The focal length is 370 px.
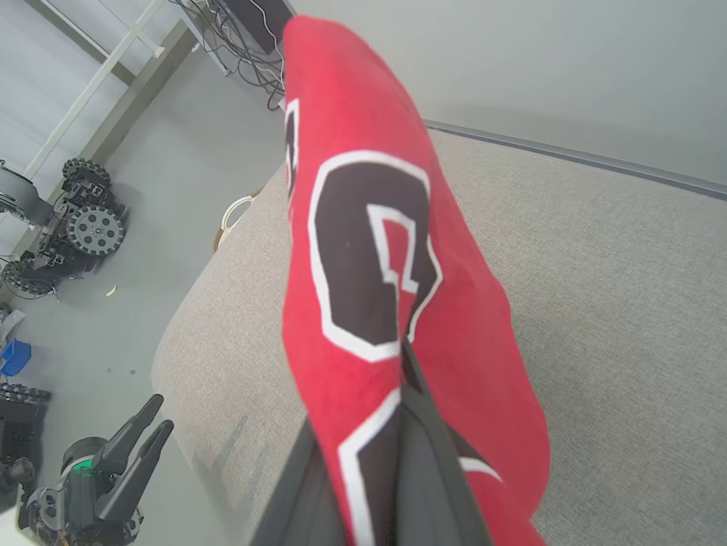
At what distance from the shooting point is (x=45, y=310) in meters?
1.60

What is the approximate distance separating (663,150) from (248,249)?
62.6 centimetres

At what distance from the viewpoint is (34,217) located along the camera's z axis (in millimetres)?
1381

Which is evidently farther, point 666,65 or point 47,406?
point 47,406

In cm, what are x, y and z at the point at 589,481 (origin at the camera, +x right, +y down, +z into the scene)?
(14.6, 13.5, 23.7)

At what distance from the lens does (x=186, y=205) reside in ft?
4.56

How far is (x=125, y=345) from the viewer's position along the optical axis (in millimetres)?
1218

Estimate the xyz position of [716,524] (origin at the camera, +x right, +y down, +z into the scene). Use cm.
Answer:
(20.1, 14.4, 20.1)

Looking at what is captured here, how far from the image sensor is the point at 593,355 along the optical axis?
26.9 cm

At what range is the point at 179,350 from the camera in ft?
1.71

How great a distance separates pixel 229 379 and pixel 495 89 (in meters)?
0.63

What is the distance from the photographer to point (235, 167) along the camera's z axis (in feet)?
4.48

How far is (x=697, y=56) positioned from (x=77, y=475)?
76.5cm

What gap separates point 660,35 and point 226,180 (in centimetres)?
126.0

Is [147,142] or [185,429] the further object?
[147,142]

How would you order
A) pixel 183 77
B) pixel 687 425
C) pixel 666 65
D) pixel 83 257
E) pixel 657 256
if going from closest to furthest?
pixel 687 425
pixel 657 256
pixel 666 65
pixel 83 257
pixel 183 77

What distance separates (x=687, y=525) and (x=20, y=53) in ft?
7.96

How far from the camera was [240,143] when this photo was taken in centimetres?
141.3

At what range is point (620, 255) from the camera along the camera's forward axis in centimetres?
29.7

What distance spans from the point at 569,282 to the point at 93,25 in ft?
7.33

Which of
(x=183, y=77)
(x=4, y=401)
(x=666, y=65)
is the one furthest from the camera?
(x=183, y=77)

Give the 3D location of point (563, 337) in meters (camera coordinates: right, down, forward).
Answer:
(0.153, 0.049, 0.284)

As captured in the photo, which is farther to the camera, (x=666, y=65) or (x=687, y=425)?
(x=666, y=65)
